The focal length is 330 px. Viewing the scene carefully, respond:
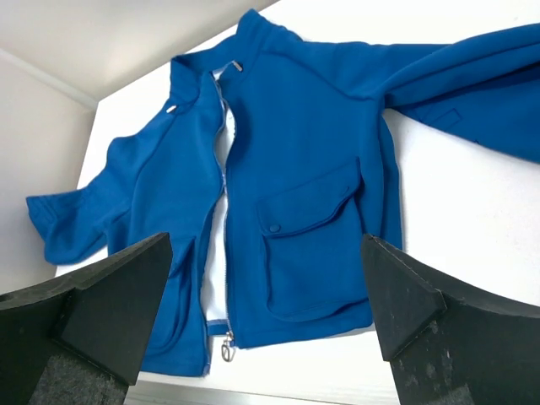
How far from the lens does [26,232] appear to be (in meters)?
0.788

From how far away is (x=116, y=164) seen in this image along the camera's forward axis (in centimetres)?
72.1

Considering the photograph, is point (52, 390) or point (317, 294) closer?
point (52, 390)

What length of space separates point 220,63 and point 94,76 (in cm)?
44.8

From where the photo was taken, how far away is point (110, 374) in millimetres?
96

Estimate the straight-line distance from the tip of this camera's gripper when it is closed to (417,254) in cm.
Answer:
27.9

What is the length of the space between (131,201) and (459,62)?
1.988 ft

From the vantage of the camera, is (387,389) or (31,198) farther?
(31,198)

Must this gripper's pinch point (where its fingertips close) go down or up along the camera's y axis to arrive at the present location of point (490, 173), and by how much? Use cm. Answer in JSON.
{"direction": "up", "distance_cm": 4.8}

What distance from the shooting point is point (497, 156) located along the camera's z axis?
36.2cm

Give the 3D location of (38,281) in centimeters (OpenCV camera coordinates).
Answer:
(-57.6, 19.6, 78.8)

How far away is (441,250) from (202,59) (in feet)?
1.954

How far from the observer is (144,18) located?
72.8cm

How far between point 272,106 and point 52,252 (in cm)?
62.0

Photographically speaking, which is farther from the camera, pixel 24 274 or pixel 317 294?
pixel 24 274

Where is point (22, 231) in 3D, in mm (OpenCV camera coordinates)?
(-610, 75, 782)

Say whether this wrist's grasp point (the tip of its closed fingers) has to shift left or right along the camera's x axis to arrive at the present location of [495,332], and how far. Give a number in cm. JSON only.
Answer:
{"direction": "right", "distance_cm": 4.4}

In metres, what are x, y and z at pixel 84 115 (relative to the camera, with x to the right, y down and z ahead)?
(-0.573, -0.253, 0.976)

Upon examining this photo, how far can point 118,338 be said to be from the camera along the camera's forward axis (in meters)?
0.101

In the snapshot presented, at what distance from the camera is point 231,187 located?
21.22 inches

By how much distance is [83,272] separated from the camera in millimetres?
96

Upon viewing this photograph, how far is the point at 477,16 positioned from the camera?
427 mm

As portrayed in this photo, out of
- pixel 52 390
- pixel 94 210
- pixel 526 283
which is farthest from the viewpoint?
pixel 94 210

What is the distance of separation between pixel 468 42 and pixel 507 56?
43 mm

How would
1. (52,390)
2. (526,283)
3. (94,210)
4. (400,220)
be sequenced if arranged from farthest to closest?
(94,210) → (400,220) → (526,283) → (52,390)

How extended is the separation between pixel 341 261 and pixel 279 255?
9.2 centimetres

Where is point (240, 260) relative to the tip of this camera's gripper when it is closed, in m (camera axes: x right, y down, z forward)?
(-0.048, 0.069, 0.338)
